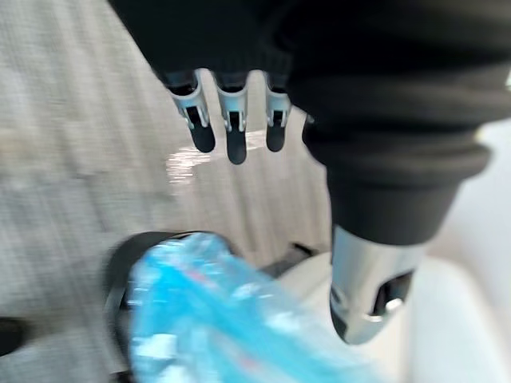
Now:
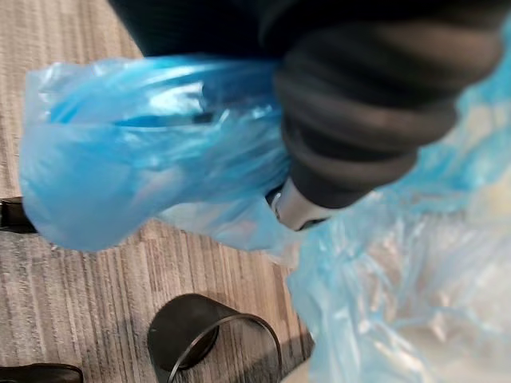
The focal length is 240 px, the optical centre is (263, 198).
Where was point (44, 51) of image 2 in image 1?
out of view
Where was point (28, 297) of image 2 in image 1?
out of view
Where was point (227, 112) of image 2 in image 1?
moved
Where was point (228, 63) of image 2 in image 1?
moved
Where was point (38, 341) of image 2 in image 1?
out of view
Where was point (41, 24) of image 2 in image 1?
out of view
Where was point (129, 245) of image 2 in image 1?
[59, 180]
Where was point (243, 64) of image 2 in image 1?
moved
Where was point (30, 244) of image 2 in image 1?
out of view
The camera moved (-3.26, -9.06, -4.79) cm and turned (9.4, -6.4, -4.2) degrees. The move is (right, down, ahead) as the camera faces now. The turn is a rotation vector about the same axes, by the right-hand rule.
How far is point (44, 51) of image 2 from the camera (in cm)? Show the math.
Same point in image 1: out of view, so can't triangulate
Depth ≈ 48.5 cm
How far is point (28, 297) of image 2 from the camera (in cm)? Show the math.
Same point in image 1: out of view, so can't triangulate
Depth ≈ 46.1 cm
